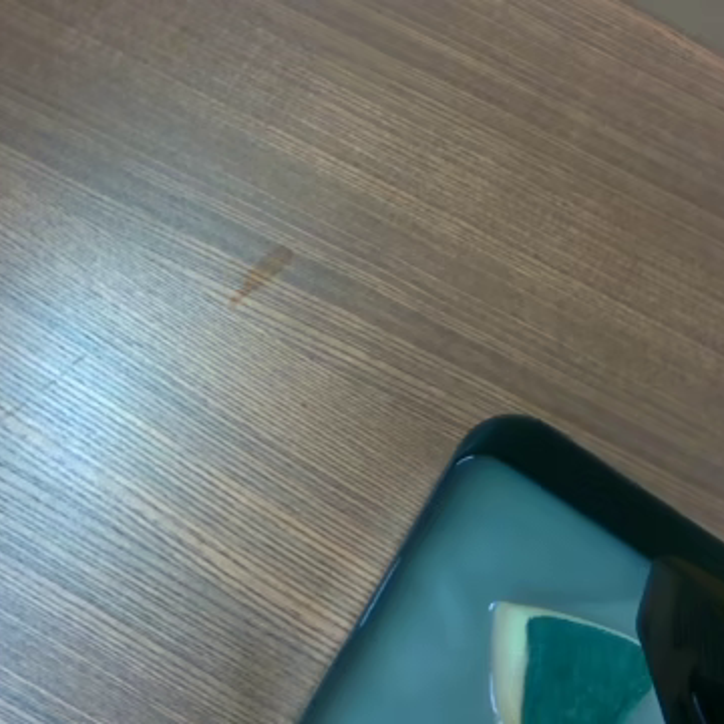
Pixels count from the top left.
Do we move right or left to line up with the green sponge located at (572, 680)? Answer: right
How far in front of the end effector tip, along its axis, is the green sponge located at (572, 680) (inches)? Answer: 3.3
